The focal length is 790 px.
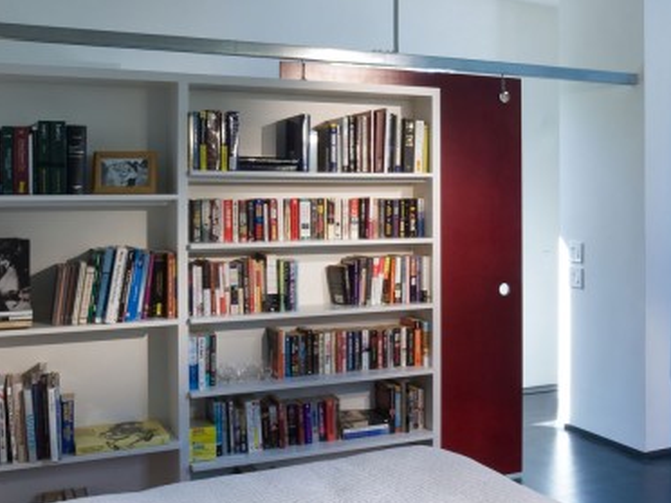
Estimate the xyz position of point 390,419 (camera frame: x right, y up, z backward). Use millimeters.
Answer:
(293, -876, -4068)

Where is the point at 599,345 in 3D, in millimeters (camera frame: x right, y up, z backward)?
(1702, -603, -4924)

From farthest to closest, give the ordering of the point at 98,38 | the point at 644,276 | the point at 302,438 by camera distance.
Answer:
the point at 644,276 → the point at 302,438 → the point at 98,38

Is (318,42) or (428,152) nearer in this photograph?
(428,152)

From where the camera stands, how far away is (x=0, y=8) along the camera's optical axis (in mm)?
4498

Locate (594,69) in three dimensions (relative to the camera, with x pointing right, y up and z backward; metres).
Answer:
(1.63, 1.14, -4.87)

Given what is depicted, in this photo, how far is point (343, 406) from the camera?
4140 millimetres

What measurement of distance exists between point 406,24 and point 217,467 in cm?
350

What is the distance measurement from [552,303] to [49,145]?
4.54m

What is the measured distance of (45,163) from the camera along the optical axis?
337 centimetres

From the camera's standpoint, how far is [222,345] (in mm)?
3896

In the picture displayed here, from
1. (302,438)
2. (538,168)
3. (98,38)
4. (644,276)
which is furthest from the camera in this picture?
(538,168)

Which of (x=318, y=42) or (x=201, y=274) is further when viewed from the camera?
(x=318, y=42)

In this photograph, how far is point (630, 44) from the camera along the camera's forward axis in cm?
467

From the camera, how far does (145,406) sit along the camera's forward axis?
373 centimetres

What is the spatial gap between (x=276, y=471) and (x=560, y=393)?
325 centimetres

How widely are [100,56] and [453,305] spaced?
8.21 feet

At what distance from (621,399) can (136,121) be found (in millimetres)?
3267

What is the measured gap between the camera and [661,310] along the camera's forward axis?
4.59 meters

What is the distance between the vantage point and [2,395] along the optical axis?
127 inches

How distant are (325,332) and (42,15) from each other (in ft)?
7.95

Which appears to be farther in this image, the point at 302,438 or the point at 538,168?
the point at 538,168

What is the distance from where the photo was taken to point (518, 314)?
4.54 metres
